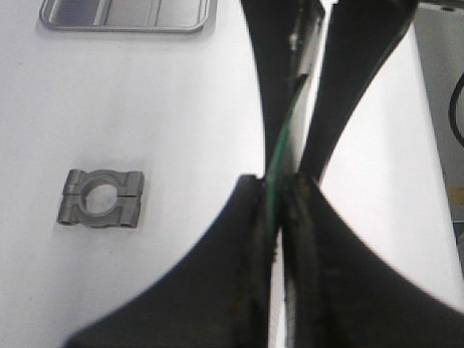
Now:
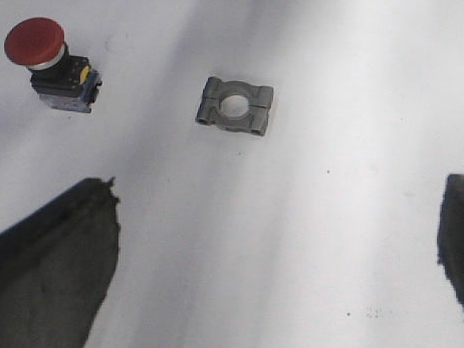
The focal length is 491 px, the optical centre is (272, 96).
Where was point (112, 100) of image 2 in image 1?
out of view
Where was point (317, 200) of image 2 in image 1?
hidden
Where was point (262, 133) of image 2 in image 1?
[134, 225]
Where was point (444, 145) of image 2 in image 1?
hidden
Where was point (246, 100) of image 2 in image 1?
[114, 189]
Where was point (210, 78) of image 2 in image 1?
[71, 171]
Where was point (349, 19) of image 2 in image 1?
[220, 82]
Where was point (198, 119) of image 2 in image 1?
[60, 221]
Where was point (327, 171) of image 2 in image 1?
hidden
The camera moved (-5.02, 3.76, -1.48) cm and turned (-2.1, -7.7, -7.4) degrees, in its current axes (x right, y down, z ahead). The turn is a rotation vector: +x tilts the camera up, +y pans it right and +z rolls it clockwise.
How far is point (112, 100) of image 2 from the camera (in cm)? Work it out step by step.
Same point in image 1: out of view, so can't triangulate
Depth by eye ≈ 38.7 cm
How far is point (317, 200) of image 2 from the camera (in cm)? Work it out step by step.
Same point in image 1: hidden, so can't triangulate
Depth by eye ≈ 33.9 cm
